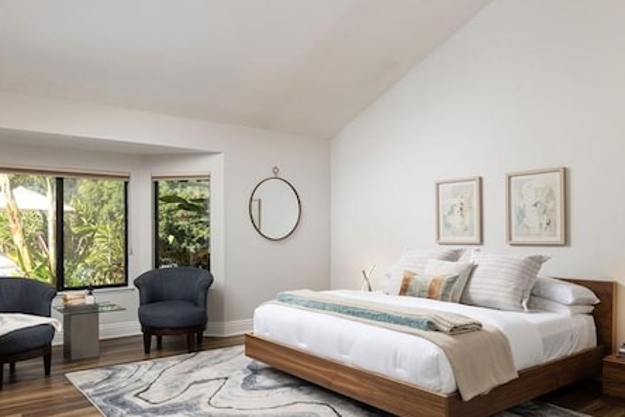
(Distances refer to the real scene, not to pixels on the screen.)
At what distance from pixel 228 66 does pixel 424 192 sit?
2374mm

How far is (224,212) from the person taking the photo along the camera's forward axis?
17.8ft

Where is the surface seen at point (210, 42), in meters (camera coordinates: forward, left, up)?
(4.28, 0.90, 1.43)

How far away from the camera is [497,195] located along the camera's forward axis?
15.3ft

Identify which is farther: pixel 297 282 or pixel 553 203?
pixel 297 282

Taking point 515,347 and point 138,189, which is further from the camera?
point 138,189

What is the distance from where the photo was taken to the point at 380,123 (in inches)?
227

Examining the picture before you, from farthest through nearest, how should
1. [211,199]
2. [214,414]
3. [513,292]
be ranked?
[211,199] → [513,292] → [214,414]

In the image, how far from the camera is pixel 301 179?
6.13m

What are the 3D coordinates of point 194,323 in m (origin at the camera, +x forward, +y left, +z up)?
(4.60, 1.14, -1.12)

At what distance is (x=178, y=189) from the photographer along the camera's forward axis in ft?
18.8

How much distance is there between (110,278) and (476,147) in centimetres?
420

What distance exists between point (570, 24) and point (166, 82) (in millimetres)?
3503

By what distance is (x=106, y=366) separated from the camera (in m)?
4.05

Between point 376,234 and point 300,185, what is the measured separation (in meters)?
1.14

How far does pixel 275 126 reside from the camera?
582 centimetres

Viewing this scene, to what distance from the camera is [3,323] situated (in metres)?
3.57

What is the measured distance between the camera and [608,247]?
3928mm

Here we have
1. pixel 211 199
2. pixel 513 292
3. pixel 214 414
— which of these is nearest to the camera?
pixel 214 414

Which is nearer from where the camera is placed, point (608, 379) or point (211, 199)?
point (608, 379)

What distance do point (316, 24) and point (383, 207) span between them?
2179mm

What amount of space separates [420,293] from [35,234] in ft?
13.1

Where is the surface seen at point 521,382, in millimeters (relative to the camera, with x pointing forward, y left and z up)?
(3060, -1286, -1080)
